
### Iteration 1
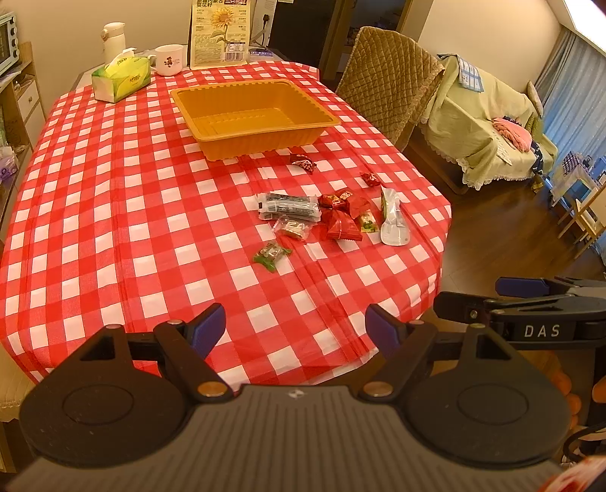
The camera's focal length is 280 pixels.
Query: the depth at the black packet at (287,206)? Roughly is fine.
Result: 390 millimeters.
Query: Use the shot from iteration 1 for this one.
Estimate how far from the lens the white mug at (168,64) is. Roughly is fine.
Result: 626 millimeters.

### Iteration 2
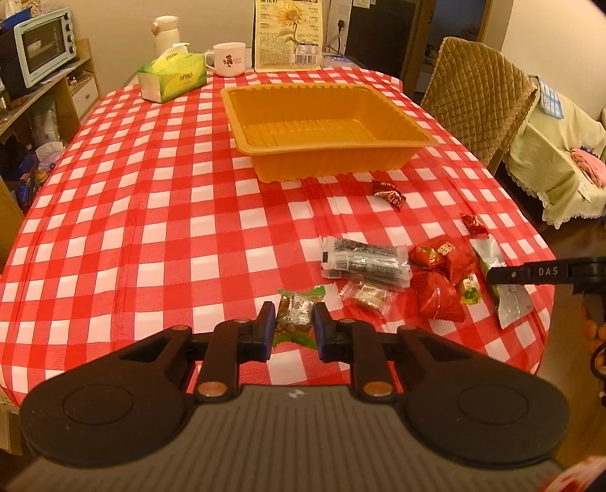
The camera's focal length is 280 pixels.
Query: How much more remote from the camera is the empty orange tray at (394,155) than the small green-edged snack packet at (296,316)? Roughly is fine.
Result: 221 millimeters.
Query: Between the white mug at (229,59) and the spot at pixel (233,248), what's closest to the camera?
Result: The spot at pixel (233,248).
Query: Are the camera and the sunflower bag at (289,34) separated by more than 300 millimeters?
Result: Yes.

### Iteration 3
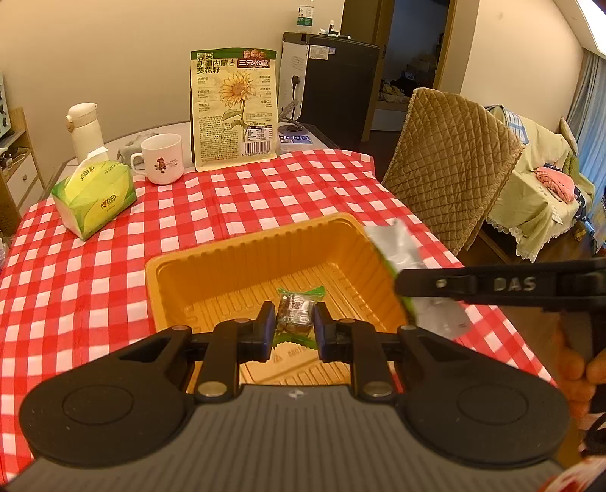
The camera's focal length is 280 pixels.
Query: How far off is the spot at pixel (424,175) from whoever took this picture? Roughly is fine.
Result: 893 millimeters.
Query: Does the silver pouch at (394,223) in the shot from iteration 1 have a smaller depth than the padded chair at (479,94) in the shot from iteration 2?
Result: Yes.

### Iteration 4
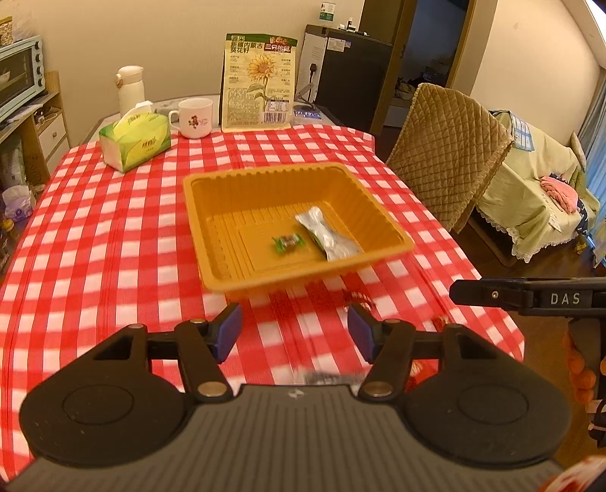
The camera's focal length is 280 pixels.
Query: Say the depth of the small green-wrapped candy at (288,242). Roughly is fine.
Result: 396 millimeters.
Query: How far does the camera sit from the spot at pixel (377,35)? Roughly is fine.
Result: 2155 millimeters.
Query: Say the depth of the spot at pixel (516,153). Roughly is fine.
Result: 1602 millimeters.
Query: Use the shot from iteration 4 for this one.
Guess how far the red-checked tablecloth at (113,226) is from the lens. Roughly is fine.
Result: 383 millimeters.

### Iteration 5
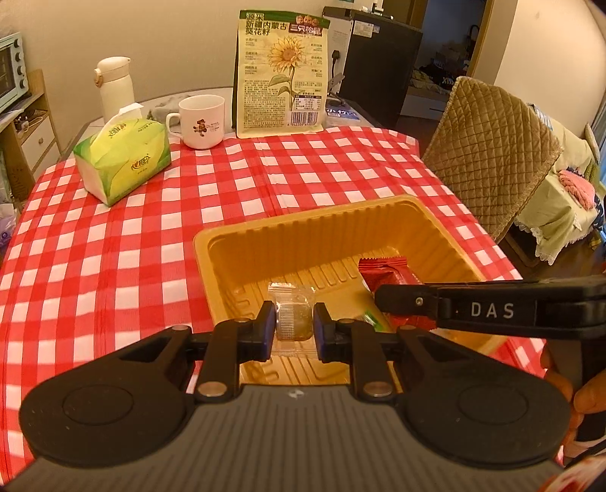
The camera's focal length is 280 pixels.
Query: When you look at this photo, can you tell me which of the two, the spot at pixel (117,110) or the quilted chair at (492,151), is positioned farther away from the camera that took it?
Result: The quilted chair at (492,151).
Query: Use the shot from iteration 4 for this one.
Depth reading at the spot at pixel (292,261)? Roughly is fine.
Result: 392 millimeters.
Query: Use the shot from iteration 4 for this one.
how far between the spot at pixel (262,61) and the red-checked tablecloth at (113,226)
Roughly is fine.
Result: 538 millimeters.

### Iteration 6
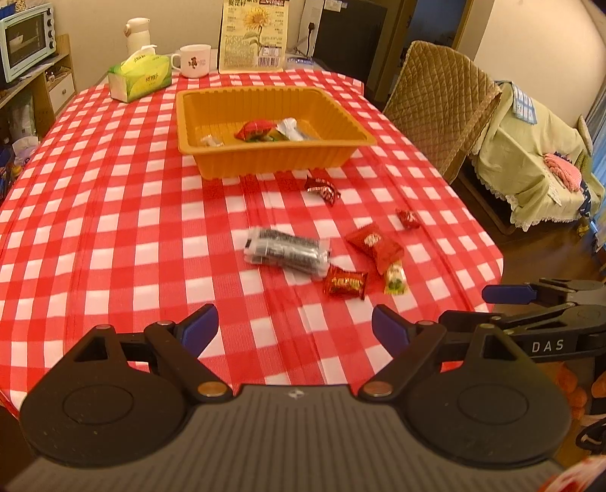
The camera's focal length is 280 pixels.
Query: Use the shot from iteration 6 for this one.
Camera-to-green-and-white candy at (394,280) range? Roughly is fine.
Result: 298 millimeters.
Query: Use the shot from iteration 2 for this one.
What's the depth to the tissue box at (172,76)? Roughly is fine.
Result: 489 millimeters.
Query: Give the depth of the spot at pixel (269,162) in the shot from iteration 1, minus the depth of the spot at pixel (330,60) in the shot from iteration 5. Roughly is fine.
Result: -439 millimeters.
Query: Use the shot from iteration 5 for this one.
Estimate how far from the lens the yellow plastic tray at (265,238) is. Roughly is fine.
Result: 278 millimeters.
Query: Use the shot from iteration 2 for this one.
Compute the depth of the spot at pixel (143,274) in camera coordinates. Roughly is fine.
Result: 255 millimeters.
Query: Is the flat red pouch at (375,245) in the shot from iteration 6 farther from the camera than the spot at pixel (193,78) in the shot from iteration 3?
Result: No.
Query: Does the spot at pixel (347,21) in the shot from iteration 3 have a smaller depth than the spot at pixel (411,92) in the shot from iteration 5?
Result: Yes.
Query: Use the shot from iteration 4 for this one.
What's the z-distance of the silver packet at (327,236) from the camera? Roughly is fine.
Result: 405 millimeters.
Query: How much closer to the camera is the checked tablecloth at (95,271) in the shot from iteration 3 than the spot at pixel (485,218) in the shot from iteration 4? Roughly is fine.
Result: 1412 millimeters.
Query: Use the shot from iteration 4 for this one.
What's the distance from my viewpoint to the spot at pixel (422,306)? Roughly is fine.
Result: 368 millimeters.
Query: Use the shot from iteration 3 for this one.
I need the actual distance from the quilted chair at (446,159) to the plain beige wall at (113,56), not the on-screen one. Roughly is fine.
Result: 1325 millimeters.
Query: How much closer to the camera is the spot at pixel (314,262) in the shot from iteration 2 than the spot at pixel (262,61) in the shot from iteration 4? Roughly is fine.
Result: 342 millimeters.
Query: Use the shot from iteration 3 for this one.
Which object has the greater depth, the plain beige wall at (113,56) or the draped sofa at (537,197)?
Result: The draped sofa.
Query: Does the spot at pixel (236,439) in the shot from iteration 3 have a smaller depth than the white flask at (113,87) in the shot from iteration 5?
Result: Yes.
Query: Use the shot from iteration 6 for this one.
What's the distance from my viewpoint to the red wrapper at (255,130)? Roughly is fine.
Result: 404 millimeters.
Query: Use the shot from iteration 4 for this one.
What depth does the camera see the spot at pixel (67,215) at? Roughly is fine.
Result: 385 millimeters.
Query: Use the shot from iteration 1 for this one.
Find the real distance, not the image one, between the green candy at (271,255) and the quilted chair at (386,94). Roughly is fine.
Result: 985 millimeters.
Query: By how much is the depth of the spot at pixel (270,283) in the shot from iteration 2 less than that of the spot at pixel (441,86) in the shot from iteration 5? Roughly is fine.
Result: 2629 millimeters.
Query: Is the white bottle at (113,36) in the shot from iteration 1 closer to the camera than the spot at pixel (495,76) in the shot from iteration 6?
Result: Yes.
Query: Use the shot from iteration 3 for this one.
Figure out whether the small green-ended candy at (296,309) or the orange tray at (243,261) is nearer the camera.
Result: The small green-ended candy.
